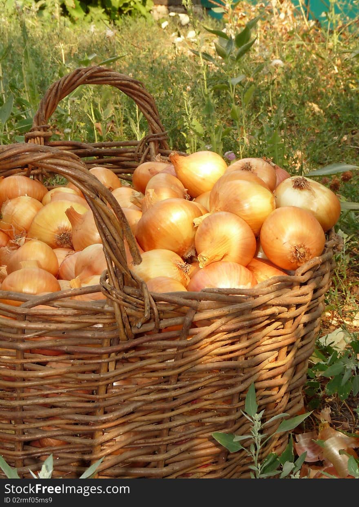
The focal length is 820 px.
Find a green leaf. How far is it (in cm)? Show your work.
Location: (292, 423)
Opposite edges: (275, 432), (312, 411)
Span in pixels = √((312 − 275)² + (432 − 411)²) = 43 px
Physical span ≈ 4.4 cm
Distance from the camera = focal length × physical span / span in pixels = 820 × 4.4 / 43 = 83.9 cm
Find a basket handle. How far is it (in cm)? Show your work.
Location: (98, 79)
Opposite edges: (42, 99), (156, 106)
Span in pixels = √((156 − 42)² + (106 − 99)²) = 114 px
Physical span ≈ 15.3 cm
Distance from the camera = focal length × physical span / span in pixels = 820 × 15.3 / 114 = 110.1 cm
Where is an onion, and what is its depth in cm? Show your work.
Location: (222, 277)
Opposite edges: (190, 279), (253, 275)
Span in pixels = √((253 − 190)² + (279 − 275)²) = 63 px
Physical span ≈ 6.7 cm
Distance from the camera = focal length × physical span / span in pixels = 820 × 6.7 / 63 = 87.2 cm
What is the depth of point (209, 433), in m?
0.844
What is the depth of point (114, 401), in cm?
79.6
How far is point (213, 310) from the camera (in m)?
0.804
